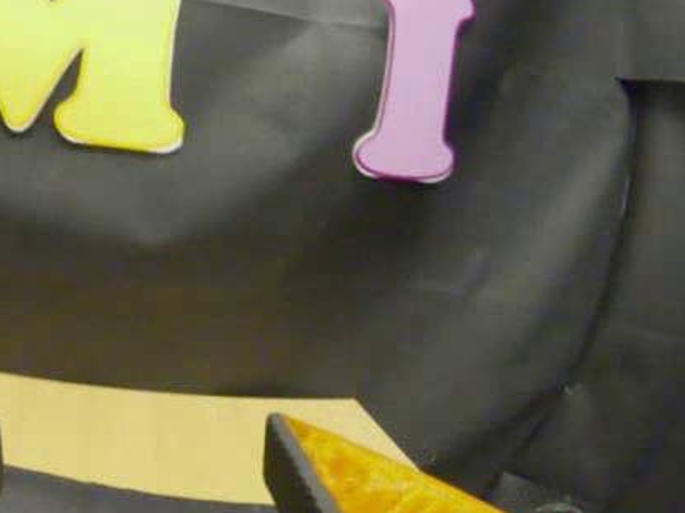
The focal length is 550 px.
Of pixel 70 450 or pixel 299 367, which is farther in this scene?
pixel 299 367

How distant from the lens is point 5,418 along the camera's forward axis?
0.52 m

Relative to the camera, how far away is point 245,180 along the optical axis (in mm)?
662

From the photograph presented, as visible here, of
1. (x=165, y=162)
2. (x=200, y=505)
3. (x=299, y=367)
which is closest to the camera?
(x=200, y=505)

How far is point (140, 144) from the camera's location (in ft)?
2.00

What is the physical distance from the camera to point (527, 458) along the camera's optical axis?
3.276 feet

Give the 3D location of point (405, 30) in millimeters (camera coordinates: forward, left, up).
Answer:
(724, -116, 358)

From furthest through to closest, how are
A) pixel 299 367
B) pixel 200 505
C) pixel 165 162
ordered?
pixel 299 367 > pixel 165 162 > pixel 200 505

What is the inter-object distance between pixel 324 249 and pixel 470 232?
10.16 inches

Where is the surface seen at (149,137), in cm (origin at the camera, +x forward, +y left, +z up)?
(61.3, 23.2, 16.7)

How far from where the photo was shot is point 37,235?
22.86 inches

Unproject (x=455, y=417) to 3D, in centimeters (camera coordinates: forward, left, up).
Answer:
(90.7, -21.9, -31.3)

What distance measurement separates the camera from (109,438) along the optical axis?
0.56 meters

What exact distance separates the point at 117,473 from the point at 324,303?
0.39m

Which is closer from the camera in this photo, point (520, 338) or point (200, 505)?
point (200, 505)

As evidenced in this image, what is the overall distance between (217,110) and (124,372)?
42.4 cm

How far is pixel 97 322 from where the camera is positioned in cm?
65.2

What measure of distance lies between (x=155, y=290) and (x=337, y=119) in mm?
352

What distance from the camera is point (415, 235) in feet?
2.65

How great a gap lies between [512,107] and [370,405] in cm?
58.4

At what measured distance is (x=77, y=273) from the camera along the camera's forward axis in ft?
2.02

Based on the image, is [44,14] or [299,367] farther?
[299,367]

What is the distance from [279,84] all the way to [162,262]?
0.991 ft
